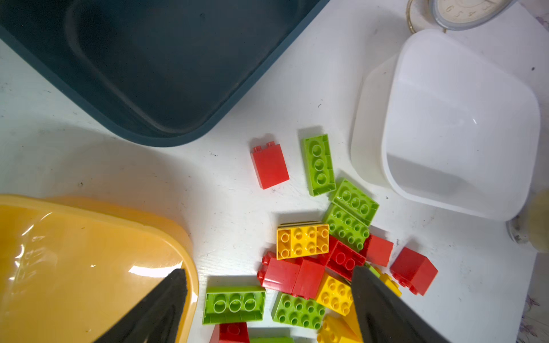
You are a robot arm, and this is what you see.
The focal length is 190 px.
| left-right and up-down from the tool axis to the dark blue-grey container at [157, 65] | left by 105mm, up by 88mm |
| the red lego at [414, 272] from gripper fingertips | 255mm |
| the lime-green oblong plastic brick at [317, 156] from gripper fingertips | 155mm |
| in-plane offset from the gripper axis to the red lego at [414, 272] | right by 189mm, down by 136mm |
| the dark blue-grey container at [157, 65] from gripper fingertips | 200mm |
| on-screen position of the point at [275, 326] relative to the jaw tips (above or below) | below |
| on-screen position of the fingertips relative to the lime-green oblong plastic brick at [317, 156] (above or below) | below |
